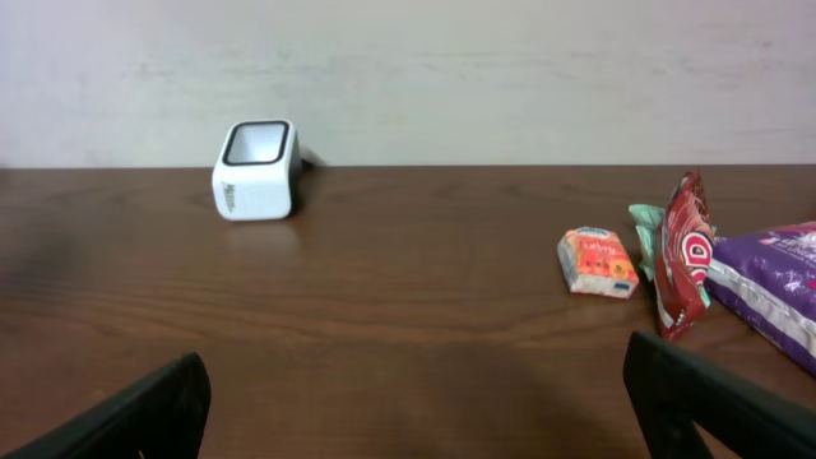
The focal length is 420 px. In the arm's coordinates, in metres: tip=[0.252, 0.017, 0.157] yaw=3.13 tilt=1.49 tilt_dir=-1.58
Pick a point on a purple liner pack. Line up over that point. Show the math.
Purple liner pack: pixel (760, 281)
Spot straight below the gripper: below the picture
Offset right in the picture: about 0.261 m
Offset up in the picture: about 0.183 m
Picture right, in the arm's axes = (cos(yaw), sin(yaw)) = (cos(3.13), sin(3.13)) = (-1.000, 0.012)
Picture up, in the arm's axes = (-sin(yaw), cos(yaw)) = (-0.012, -1.000)
Move = offset right * picture right + offset up * picture up = 0.261 * (-1.000, 0.012) + 0.183 * (-0.012, -1.000) = (-0.263, -0.180) m
New position = tip + move = (0.252, 0.017) + (-0.263, -0.180) = (-0.011, -0.163) m
Length of the move = sqrt((-0.263)^2 + (-0.180)^2) = 0.319 m
Already lined up (within 0.02 m)? 0.319 >= 0.02, so no
